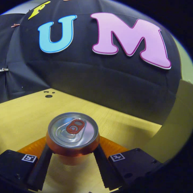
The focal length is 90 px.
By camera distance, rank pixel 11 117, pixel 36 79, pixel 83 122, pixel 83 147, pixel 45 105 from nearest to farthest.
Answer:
pixel 83 147, pixel 83 122, pixel 11 117, pixel 45 105, pixel 36 79

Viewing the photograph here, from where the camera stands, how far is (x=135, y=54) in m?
0.298

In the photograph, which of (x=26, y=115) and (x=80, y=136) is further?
(x=26, y=115)

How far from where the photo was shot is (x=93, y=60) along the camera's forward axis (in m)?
0.386

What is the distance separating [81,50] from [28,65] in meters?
0.528

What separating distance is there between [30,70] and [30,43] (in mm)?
302

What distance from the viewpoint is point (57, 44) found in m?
0.365

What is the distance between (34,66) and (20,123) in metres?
0.544

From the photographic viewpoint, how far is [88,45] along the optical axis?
13.65 inches

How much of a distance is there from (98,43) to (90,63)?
12.4 centimetres

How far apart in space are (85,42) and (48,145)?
45.0 centimetres

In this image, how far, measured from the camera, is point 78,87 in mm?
536

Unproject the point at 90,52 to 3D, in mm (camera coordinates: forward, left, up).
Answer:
(366, 14, 238)

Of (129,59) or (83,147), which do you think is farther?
(129,59)

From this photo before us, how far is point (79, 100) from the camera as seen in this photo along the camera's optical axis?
57.4 cm

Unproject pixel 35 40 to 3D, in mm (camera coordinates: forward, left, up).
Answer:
(334, 349, 430)

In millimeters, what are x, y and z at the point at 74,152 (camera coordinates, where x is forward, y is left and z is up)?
(70, 18, -67)

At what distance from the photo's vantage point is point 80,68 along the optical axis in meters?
0.440

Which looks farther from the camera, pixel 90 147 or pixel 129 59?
pixel 129 59

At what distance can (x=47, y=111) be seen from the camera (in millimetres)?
382

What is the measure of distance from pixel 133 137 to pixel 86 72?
42.7 cm

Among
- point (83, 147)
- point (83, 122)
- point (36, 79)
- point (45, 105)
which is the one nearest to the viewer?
point (83, 147)

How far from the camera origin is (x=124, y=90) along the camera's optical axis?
41.6 centimetres
